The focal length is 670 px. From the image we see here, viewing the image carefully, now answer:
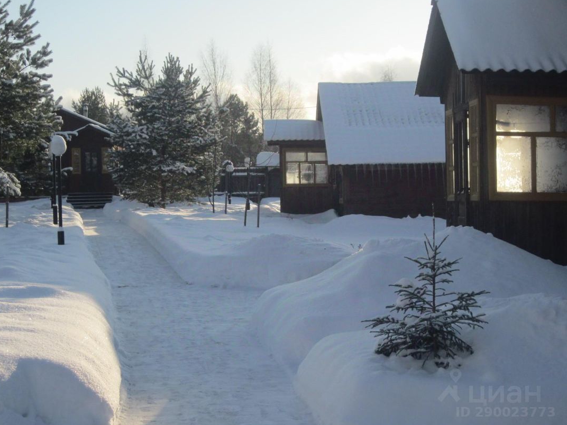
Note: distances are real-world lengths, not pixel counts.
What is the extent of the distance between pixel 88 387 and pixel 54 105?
23.7m

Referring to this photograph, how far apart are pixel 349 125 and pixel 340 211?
3.37m

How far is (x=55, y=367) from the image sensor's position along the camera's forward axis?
199 inches

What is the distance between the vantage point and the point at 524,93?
37.9ft

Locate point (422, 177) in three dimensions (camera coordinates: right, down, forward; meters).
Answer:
(5.16, -1.31, 24.86)

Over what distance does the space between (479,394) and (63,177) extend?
38.2 metres

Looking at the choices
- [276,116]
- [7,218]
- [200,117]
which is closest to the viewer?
[7,218]

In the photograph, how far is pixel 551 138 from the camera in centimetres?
1168

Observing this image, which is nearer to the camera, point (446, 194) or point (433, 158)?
point (446, 194)

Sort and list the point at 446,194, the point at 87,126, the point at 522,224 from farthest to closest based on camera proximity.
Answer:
the point at 87,126
the point at 446,194
the point at 522,224

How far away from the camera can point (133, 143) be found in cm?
3149

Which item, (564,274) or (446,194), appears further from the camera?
(446,194)

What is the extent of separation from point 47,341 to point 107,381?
604mm

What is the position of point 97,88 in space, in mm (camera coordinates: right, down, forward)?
(-18384, -12319, 66814)

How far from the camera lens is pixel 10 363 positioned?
4.87m

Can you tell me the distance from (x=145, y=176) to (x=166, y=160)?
1301mm

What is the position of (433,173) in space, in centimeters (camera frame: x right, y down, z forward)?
(561, -145, 2493)

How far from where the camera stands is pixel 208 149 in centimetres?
3280

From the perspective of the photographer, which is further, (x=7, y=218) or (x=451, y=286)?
(x=7, y=218)

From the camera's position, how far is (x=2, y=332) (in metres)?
5.67

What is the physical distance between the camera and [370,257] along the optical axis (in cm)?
876

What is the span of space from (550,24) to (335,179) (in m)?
15.7

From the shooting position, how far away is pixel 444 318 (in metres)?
5.06
